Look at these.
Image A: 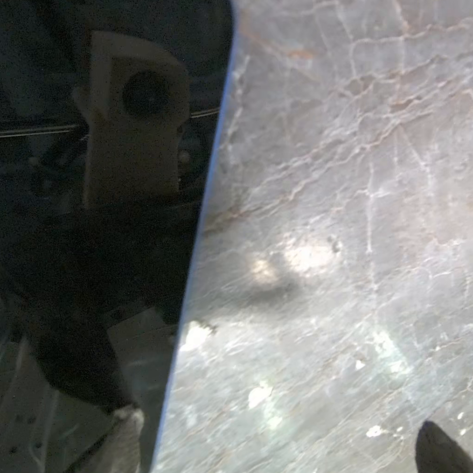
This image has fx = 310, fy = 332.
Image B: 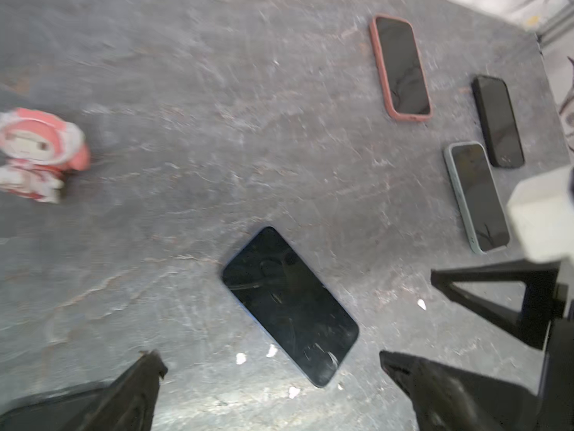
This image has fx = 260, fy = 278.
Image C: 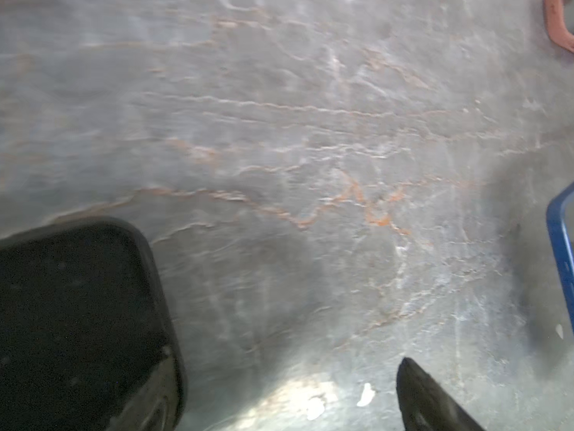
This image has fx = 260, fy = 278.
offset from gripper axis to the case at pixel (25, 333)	left: 8 cm, up: 2 cm
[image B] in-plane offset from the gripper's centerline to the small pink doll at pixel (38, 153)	left: 17 cm, up: 4 cm
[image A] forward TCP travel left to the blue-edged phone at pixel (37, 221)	1 cm
